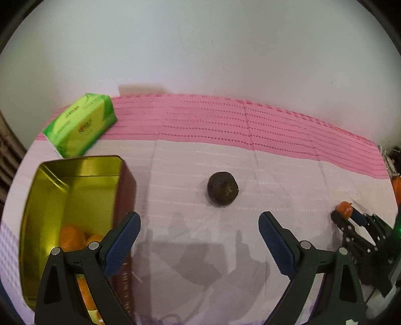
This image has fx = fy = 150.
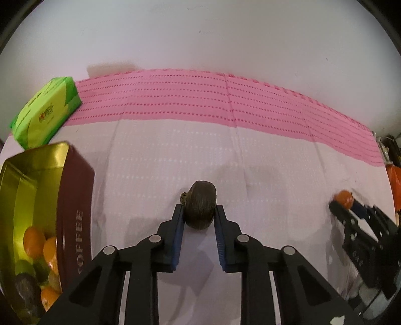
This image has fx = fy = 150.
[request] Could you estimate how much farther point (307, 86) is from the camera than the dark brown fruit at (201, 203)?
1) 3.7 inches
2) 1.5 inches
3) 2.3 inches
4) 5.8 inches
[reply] 4
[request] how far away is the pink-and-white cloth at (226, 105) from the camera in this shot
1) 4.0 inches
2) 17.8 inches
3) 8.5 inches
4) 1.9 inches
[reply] 3
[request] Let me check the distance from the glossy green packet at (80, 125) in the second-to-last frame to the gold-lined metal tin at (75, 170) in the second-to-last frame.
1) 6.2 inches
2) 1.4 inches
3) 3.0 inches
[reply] 3
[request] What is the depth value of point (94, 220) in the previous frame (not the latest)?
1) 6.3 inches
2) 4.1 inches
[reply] 1
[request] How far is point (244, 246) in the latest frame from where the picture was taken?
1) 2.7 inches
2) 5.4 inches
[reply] 1
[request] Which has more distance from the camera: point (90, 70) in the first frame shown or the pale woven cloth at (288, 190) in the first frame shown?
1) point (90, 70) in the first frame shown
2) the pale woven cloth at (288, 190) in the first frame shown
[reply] 1
